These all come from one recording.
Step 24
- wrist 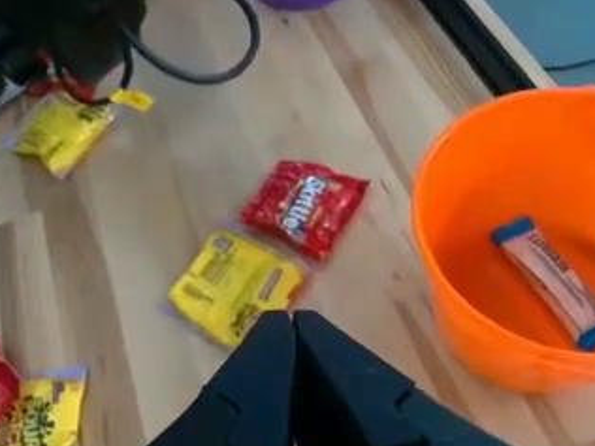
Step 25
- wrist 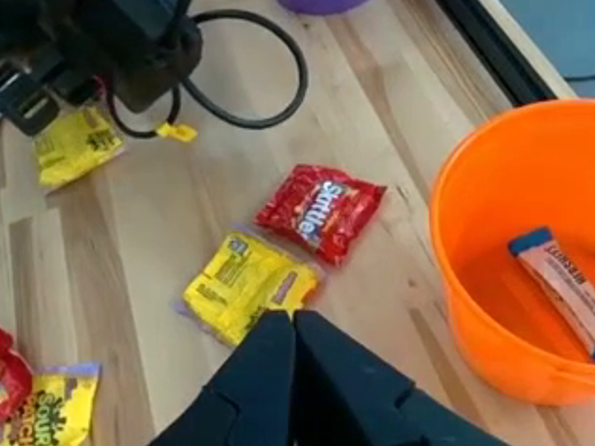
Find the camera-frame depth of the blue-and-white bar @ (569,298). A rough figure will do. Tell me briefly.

Around 15 in.

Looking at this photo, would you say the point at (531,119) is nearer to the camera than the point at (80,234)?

yes

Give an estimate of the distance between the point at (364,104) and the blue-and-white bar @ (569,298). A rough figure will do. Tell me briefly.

Approximately 9 in.

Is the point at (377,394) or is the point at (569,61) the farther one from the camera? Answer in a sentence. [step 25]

The farther one is the point at (569,61).

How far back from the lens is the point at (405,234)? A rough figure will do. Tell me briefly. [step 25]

17 in, roughly.

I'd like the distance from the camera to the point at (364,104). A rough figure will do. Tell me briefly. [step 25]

Somewhere near 20 in.

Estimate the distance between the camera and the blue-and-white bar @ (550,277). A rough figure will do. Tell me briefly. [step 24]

About 15 in.

